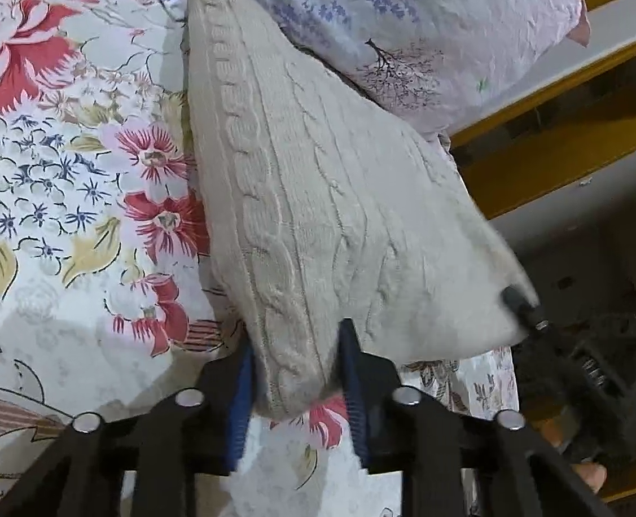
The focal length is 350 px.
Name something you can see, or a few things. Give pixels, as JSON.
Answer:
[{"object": "cream cable-knit garment", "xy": [301, 193]}]

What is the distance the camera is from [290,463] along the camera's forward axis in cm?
12.8

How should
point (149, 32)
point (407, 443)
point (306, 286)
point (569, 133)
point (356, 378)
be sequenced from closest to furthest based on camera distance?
point (407, 443) < point (356, 378) < point (306, 286) < point (149, 32) < point (569, 133)

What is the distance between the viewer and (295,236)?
0.389 ft

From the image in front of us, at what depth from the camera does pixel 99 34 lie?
0.393 ft

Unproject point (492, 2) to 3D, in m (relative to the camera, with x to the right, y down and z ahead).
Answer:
(0.187, -0.260, 0.253)

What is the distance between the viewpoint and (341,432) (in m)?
0.16

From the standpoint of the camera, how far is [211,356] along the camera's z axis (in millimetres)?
122

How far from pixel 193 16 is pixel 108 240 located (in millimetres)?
148

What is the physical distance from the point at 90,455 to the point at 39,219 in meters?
0.08

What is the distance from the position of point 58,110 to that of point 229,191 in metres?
0.08

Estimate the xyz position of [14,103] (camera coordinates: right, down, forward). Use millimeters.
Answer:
(-113, -58, 83)

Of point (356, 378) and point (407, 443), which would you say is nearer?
point (407, 443)

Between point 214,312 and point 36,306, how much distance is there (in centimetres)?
6.8

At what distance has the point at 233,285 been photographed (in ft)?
0.38

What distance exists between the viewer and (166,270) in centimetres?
12.0

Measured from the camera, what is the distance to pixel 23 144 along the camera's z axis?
0.278ft

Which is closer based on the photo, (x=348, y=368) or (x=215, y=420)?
(x=215, y=420)
